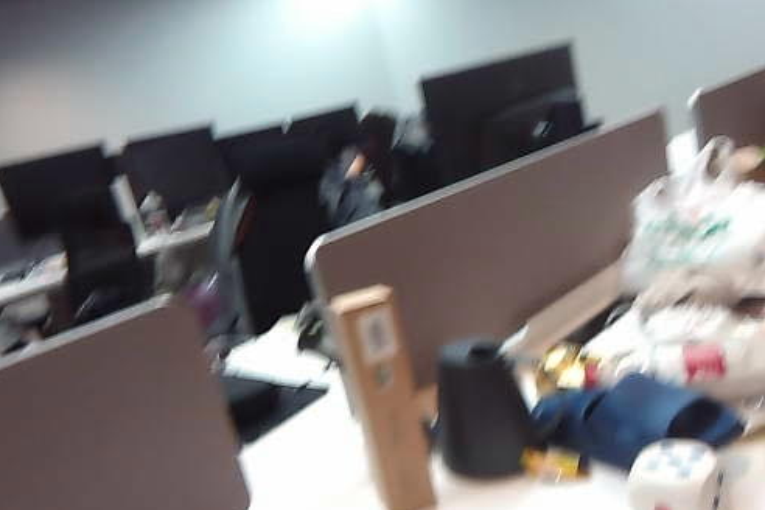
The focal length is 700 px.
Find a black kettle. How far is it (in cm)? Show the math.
Position in the image: (482, 408)
Edge pixels: (490, 342), (490, 481)
Span in pixels = 481 - 342 = 139 px
Actual span ≈ 18.5 cm
Distance from the camera = focal length · actual span / span in pixels = 700 · 18.5 / 139 = 93.2 cm
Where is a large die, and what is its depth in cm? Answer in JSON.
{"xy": [677, 490], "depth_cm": 72.3}
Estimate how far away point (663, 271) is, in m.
1.387
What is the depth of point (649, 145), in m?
1.648
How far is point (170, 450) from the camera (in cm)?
86.0
